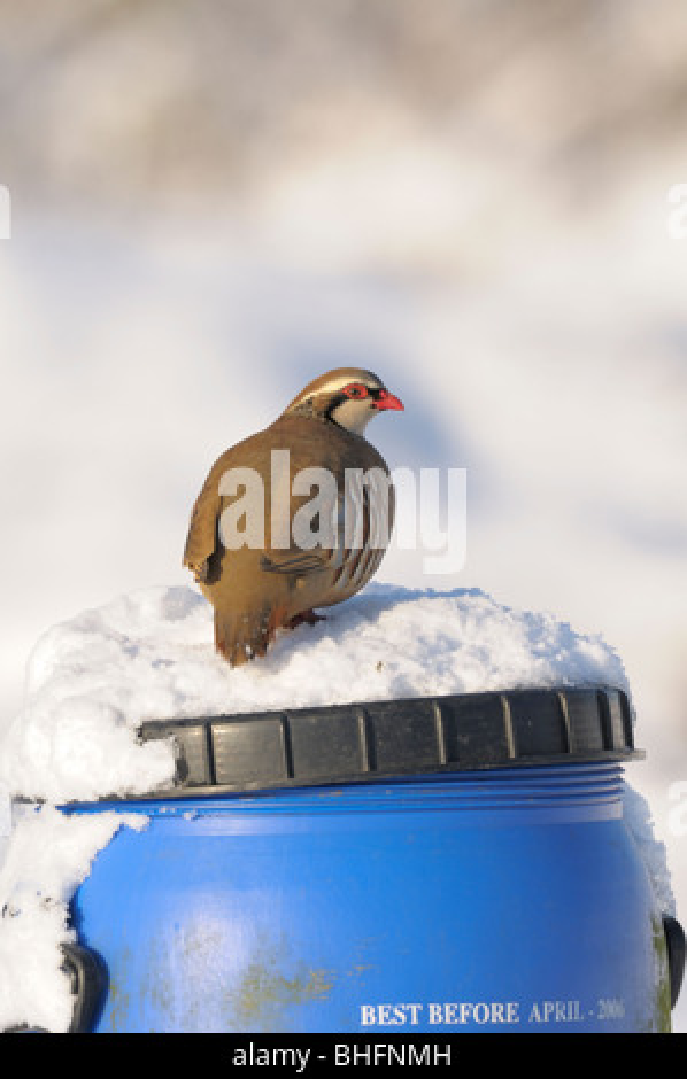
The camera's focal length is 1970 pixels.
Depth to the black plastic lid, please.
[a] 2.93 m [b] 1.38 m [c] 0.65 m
b
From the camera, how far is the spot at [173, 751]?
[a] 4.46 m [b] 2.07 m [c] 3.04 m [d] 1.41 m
d
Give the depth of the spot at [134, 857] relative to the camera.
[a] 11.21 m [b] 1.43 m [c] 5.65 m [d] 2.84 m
b
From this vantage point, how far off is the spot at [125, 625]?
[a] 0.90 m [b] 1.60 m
b
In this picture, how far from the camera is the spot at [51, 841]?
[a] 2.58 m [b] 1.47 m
b
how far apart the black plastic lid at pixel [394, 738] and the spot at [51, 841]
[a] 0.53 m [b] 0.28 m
b
